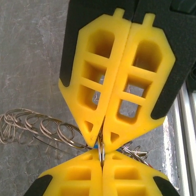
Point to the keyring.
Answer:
[101,150]

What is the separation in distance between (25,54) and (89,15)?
0.35 m

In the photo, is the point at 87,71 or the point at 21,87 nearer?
the point at 87,71

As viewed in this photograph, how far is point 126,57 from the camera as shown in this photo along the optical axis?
2.53 inches

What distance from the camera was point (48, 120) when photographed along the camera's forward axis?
28.7 cm

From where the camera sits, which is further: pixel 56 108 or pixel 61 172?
pixel 56 108

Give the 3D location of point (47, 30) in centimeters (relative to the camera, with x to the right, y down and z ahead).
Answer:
(-12.6, -16.8, 39.9)

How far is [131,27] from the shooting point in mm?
60

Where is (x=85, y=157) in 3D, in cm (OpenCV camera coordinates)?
(-0.6, 3.0, 8.1)

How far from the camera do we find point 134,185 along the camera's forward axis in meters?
0.06

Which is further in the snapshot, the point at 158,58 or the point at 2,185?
the point at 2,185

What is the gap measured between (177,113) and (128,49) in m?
0.27

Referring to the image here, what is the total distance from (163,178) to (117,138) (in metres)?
0.03

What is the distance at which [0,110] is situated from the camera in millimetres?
305

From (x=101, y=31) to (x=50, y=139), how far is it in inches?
9.71

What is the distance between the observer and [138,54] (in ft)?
0.23

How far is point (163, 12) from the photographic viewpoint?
2.20 inches

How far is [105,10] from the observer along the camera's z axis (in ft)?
0.20
